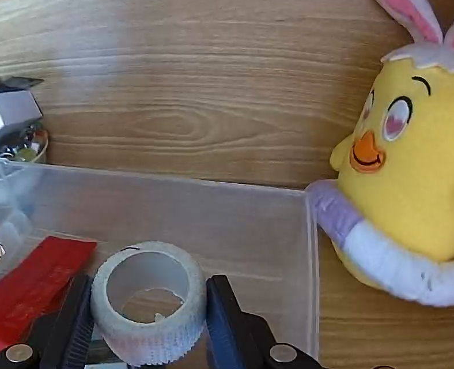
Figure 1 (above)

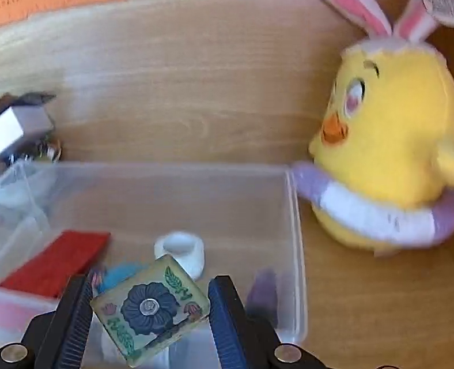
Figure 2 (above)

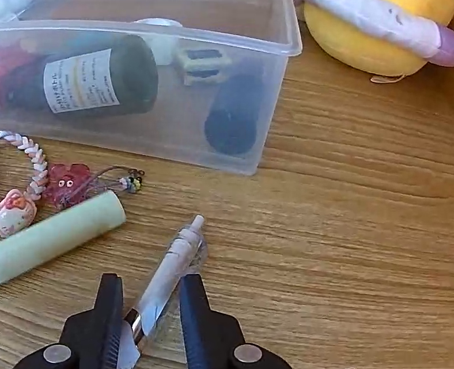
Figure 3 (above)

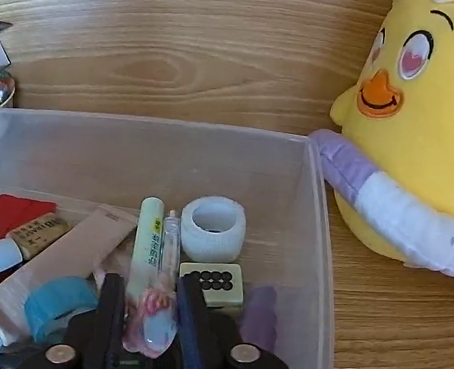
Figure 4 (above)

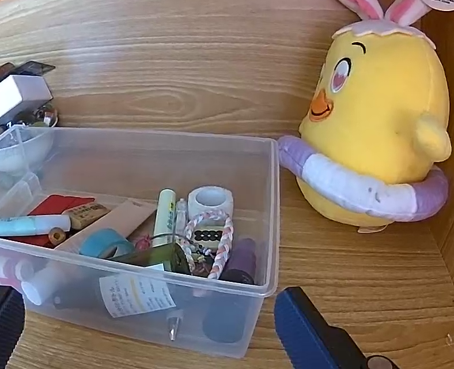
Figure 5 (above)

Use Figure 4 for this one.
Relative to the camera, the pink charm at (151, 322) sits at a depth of 0.110 m.
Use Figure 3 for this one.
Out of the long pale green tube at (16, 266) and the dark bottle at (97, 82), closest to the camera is the long pale green tube.
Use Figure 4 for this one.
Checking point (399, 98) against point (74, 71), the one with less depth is point (399, 98).
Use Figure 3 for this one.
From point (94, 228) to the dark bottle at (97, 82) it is 0.067 m.
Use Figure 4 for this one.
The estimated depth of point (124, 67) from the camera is 0.293 m.
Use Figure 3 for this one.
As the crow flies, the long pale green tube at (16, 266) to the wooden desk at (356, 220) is 0.157 m.
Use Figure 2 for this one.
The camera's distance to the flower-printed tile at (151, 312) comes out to 0.111 m.
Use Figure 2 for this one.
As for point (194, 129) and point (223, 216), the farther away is point (194, 129).
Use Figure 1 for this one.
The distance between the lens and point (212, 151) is 0.357 m.
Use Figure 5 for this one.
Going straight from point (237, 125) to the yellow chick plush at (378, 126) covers 0.200 m.
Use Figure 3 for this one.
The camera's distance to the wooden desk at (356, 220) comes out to 0.171 m.
